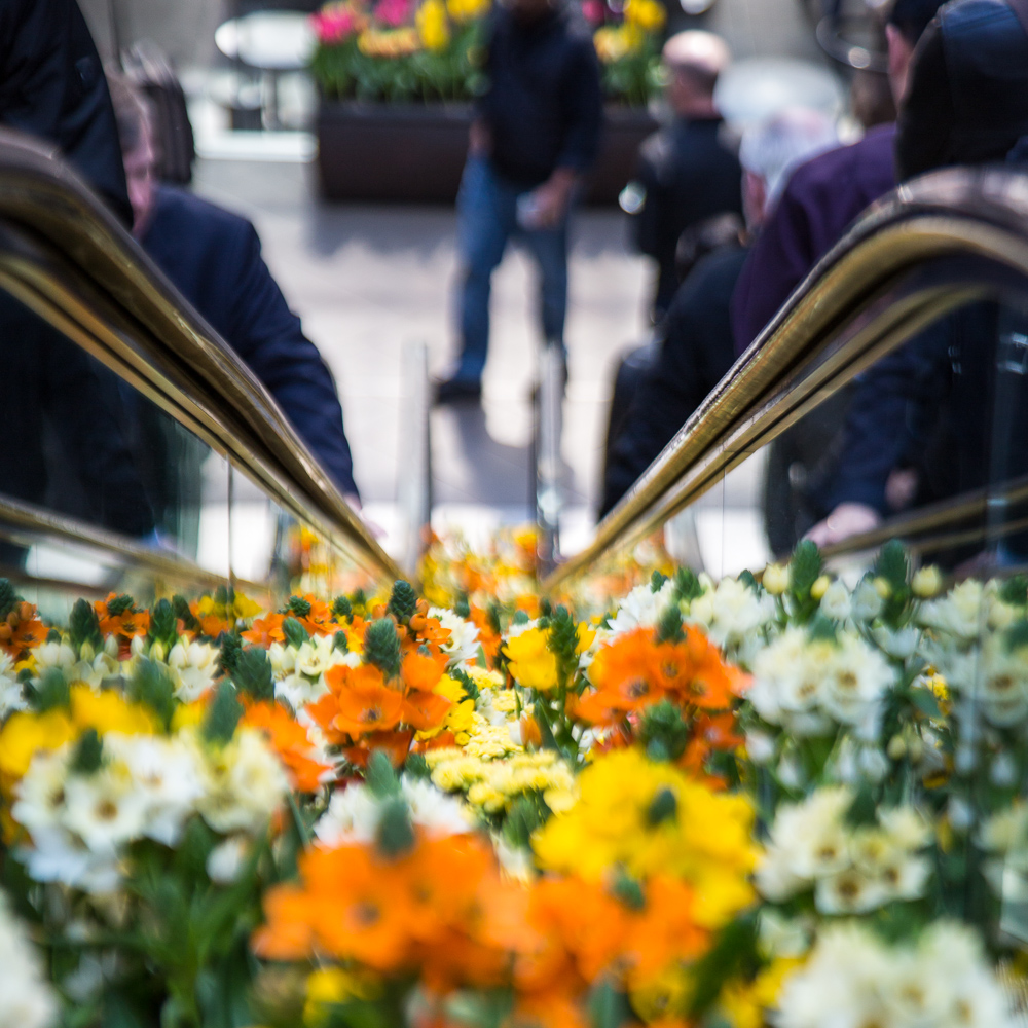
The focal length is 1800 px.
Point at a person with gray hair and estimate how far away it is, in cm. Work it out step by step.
Pixel: (707, 305)
Edge pixels: (606, 512), (803, 108)
Apparent size = sqrt((803 - 606)^2 + (512 - 108)^2) = 449 px
Physical size ≈ 102.6 cm
Depth = focal length * physical size / apparent size = 1800 * 102.6 / 449 = 411.3 cm
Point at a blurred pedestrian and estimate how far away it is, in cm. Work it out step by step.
Pixel: (231, 292)
Edge pixels: (111, 76), (358, 505)
Apparent size = sqrt((358 - 111)^2 + (505 - 76)^2) = 495 px
Physical size ≈ 97.8 cm
Depth = focal length * physical size / apparent size = 1800 * 97.8 / 495 = 355.6 cm
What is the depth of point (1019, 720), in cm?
206.8
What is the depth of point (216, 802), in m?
1.993
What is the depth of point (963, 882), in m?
2.065
